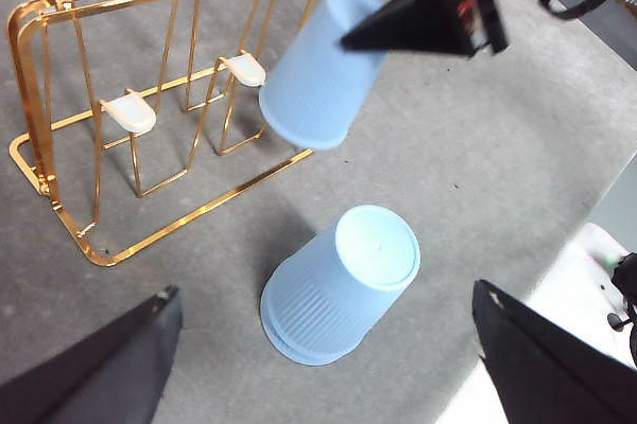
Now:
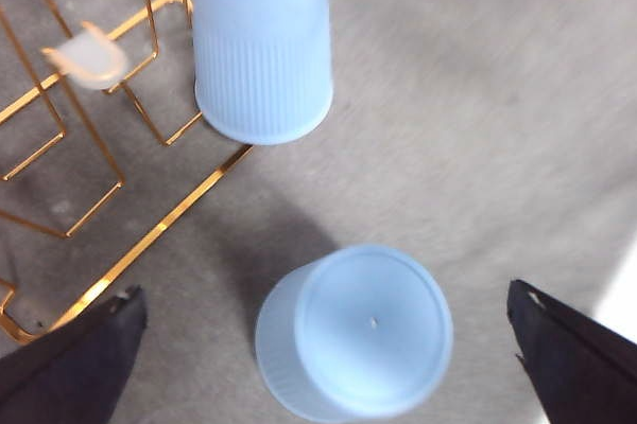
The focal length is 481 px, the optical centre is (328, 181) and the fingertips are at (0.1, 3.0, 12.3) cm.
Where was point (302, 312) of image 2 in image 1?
[338, 232]
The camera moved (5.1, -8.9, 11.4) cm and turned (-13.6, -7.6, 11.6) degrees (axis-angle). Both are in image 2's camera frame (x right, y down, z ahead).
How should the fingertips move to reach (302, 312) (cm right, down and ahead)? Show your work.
Match in image 1: (338, 232)
Lens distortion: small
Without the rotation = (338, 232) rotated by (13.6, 7.6, -11.6) degrees = (401, 108)
Disparity in y = 108 − 312 = -204 px
Pixels from centre = 108 − 181 = -73 px
Depth = (focal length × move down − pixels from centre × move ahead) ÷ disparity = (481 × (-8.9) − (-73) × 11.4) ÷ (-204) = (-4280.9 − (-832.2)) ÷ (-204) = -3448.7 ÷ (-204) = 16.9 cm
Right of the camera = (x − centre x) × depth ÷ focal length = (302 − 328) × 16.9 ÷ 481 = -0.9 cm
Down from the camera = (y − centre y) × depth ÷ focal length = (312 − 181) × 16.9 ÷ 481 = 4.6 cm
Offset = (right, down, depth) − fingertips = (-0.9, 4.6, 16.9) − (0.1, 3.0, 12.3) = (-1.0, 1.6, 4.6) cm
If I closed now, would that point be between the fingertips? no
